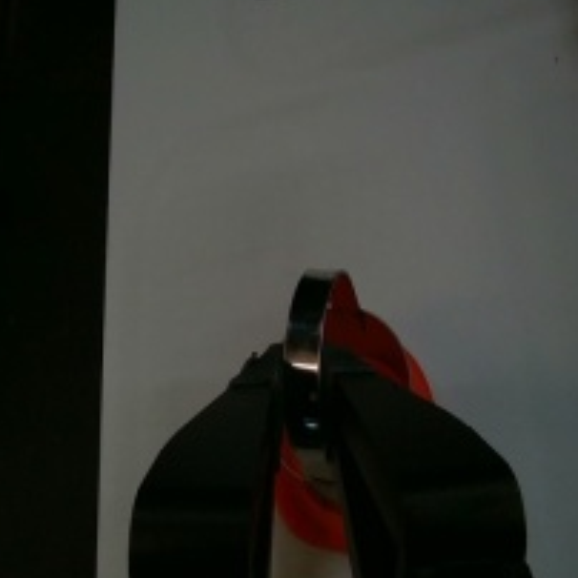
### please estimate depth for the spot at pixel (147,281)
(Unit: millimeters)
Approx. 244 mm

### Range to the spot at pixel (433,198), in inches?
Approx. 8.7 in

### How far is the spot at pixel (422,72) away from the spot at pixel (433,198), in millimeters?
Approx. 56 mm

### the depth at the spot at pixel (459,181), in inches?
Approx. 8.6 in

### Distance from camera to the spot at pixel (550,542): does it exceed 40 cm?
No

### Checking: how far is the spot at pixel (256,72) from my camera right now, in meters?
Approx. 0.265 m

